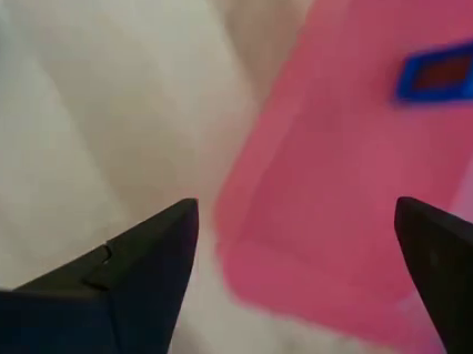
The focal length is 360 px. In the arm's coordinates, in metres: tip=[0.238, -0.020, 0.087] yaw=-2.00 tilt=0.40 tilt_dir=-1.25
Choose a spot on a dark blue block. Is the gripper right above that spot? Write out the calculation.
Dark blue block: at (451, 69)
Where the gripper would land: (232, 168)
Offset right in the picture ≈ 0.118 m
Offset up in the picture ≈ 0.057 m
Picture right, in the arm's axes = (cos(yaw), sin(yaw)) = (cos(-2.00), sin(-2.00)) = (-0.416, -0.909)
Picture up, in the arm's axes = (-sin(yaw), cos(yaw)) = (0.909, -0.416)
Move = offset right × picture right + offset up × picture up = 0.118 × (-0.416, -0.909) + 0.057 × (0.909, -0.416) = (0.003, -0.131) m
Target = tip + move = (0.238, -0.020) + (0.003, -0.131) = (0.241, -0.151) m
Length of the move = √(0.003² + (-0.131)²) = 0.131 m
Lined up (within 0.02 m)? 0.131 ≥ 0.02, so no
